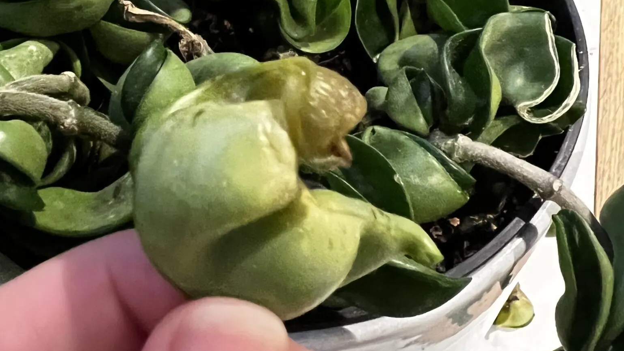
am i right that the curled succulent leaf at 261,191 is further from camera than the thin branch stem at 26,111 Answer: no
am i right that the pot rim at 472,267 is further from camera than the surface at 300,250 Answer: yes
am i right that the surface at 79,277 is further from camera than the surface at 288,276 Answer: yes
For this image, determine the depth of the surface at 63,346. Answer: The surface at 63,346 sits about 25.9 centimeters away.
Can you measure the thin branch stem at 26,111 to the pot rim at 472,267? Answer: approx 10.5 centimeters
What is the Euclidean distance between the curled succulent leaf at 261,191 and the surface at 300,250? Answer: Somewhere around 1.6 centimeters.
